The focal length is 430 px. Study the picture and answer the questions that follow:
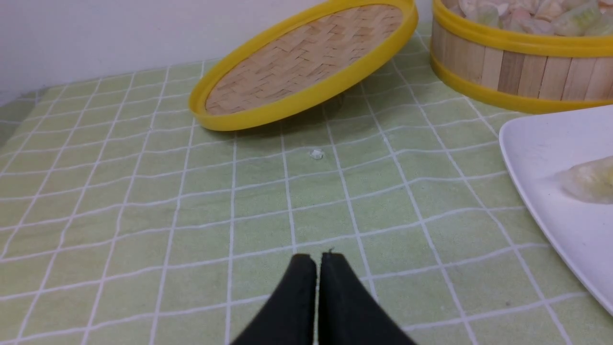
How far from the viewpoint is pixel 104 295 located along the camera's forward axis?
0.998 ft

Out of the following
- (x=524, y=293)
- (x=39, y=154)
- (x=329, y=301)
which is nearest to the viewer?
(x=329, y=301)

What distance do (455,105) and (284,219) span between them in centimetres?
21.5

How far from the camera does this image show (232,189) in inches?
14.85

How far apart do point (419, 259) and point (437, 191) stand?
6.9 cm

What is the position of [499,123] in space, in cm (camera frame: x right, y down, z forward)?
(17.5, -4.9, 39.7)

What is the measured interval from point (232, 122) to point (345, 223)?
145 millimetres

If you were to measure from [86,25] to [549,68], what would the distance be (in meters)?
0.54

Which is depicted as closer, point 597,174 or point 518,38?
point 597,174

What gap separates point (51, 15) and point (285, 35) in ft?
0.99

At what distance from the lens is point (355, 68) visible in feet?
1.19

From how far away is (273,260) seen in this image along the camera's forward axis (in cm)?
30.8

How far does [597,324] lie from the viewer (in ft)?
0.79

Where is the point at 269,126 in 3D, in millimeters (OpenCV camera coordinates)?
(-41, -54, 450)

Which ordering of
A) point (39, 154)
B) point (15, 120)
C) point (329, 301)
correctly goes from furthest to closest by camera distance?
1. point (15, 120)
2. point (39, 154)
3. point (329, 301)

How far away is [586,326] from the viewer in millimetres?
240

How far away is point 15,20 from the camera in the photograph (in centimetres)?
55.5

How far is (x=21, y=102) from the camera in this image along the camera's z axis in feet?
1.91

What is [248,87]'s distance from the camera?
1.654ft

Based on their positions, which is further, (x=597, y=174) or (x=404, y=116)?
(x=404, y=116)

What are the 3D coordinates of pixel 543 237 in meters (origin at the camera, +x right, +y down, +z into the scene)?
(0.157, 0.040, 0.290)

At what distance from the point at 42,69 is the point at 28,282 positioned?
391mm

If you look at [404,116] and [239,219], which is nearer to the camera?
[239,219]
